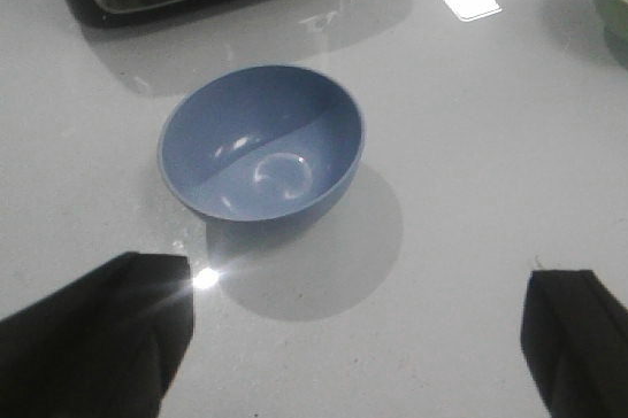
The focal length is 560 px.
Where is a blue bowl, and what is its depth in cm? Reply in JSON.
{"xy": [261, 145], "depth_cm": 42.7}
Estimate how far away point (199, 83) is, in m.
0.485
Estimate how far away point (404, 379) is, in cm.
32.9
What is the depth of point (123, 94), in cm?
48.0
